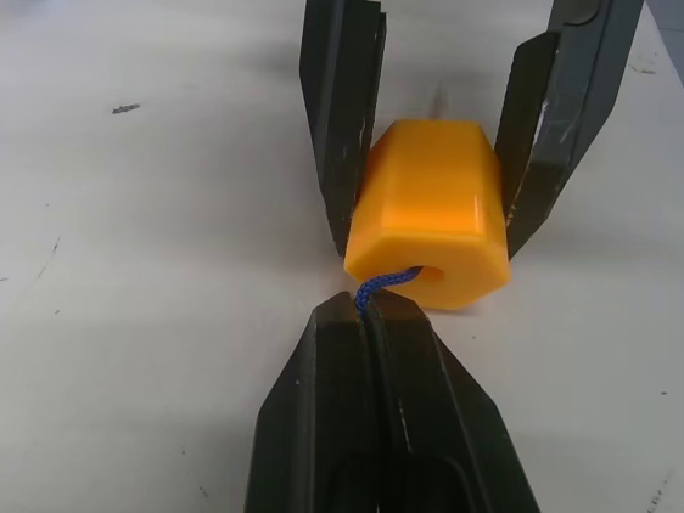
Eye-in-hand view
A grasp on the small yellow plastic cube at (426, 219) requires a jaw opening of about 0.030 m.
